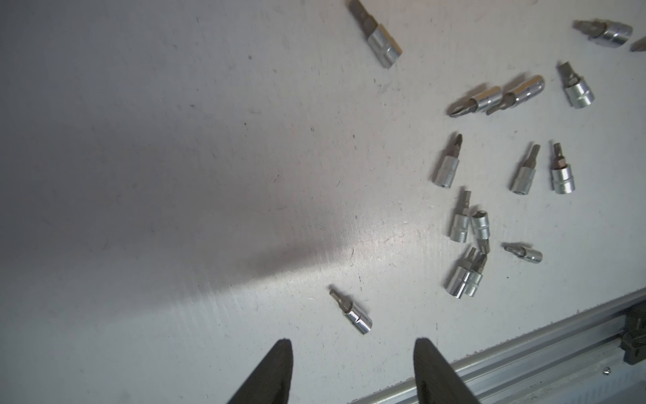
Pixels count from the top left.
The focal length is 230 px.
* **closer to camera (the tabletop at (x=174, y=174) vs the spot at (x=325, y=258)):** tabletop at (x=174, y=174)
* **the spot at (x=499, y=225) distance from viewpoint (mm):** 180
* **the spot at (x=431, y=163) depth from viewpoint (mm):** 153
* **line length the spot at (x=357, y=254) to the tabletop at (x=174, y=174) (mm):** 116
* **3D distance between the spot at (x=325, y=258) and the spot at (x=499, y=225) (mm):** 141
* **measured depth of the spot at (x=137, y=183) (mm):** 115
